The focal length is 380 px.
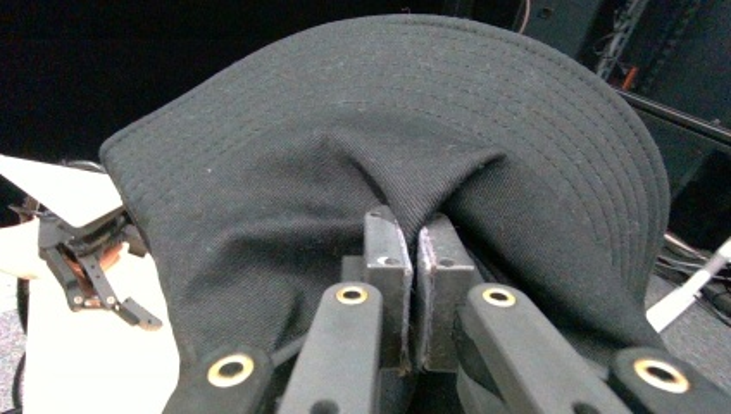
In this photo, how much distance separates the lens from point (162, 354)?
15.65 inches

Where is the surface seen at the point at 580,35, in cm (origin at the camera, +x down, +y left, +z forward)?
(-56.0, -70.2, 121.4)

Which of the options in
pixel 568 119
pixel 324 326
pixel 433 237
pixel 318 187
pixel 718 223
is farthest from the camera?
pixel 718 223

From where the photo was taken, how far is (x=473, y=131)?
12.3 cm

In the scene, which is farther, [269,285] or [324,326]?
[269,285]

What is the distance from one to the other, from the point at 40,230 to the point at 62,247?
2.1 cm

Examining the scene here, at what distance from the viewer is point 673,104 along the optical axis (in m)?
1.603

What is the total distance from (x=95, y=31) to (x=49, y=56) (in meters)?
0.120

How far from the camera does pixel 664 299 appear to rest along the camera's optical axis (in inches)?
60.33

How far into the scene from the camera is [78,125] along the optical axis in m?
1.010

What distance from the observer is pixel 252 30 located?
1.091 metres

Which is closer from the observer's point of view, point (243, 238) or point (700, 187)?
point (243, 238)

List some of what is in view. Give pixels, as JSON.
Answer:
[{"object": "cap", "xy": [345, 130]}]

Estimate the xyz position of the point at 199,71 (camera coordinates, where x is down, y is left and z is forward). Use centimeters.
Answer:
(-39.4, 48.3, 108.6)

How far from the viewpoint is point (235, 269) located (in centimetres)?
10.2

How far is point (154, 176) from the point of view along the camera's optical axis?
14.6cm

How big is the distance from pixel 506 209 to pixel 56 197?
0.333 metres

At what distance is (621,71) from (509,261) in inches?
81.92
